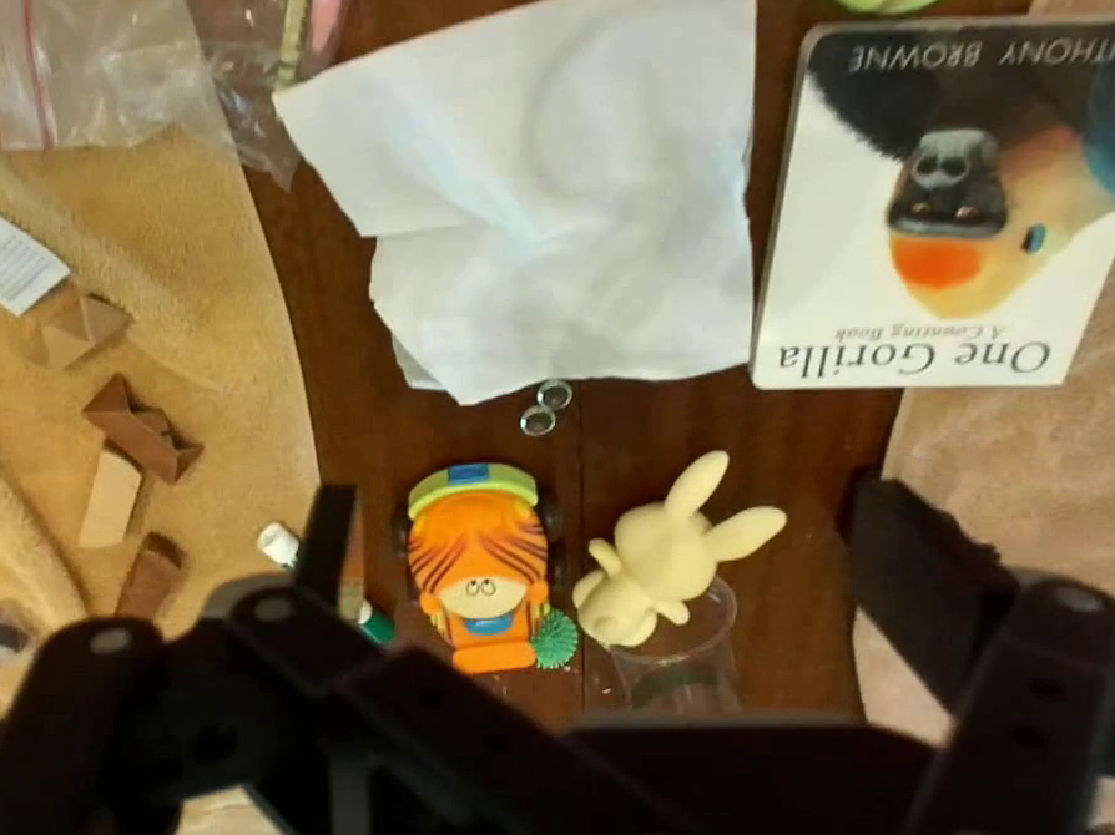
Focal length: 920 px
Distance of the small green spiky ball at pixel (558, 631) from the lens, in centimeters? roughly 57.0 centimeters
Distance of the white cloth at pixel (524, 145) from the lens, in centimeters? roughly 40.1 centimeters
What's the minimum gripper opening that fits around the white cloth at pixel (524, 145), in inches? roughly 7.0 inches
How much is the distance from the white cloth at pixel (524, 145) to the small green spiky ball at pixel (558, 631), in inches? roughly 12.2 inches
